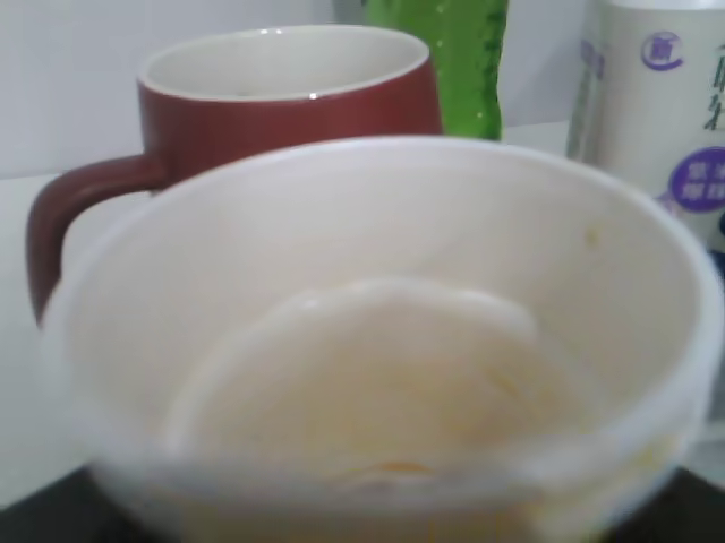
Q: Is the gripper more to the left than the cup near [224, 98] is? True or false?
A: False.
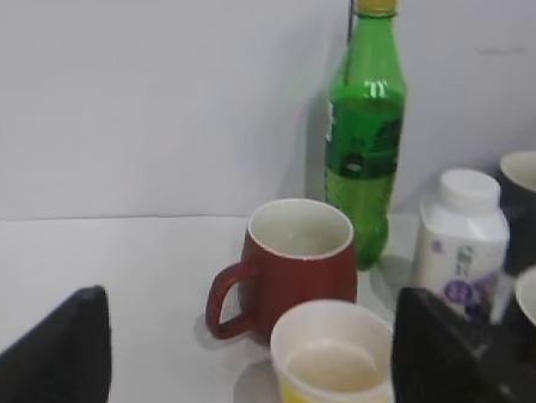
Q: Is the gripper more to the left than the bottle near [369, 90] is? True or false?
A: True.
